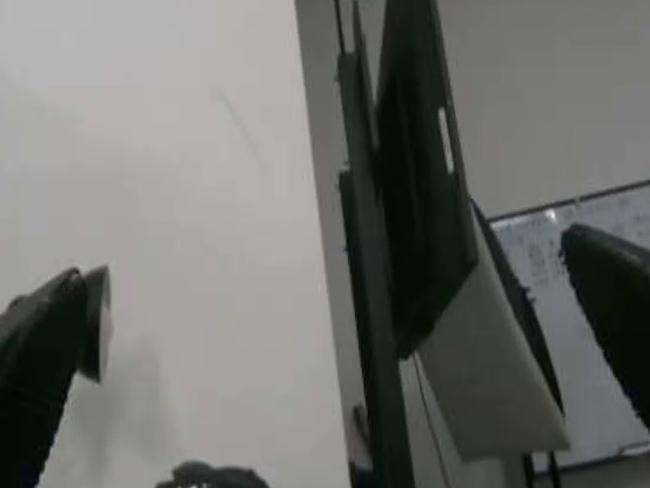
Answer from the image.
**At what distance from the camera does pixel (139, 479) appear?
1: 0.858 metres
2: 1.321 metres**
1

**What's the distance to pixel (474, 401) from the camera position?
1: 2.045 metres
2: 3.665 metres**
1

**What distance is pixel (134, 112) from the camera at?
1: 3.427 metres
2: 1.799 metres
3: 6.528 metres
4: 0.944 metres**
4

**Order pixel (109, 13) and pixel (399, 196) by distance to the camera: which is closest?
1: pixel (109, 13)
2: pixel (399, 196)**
1

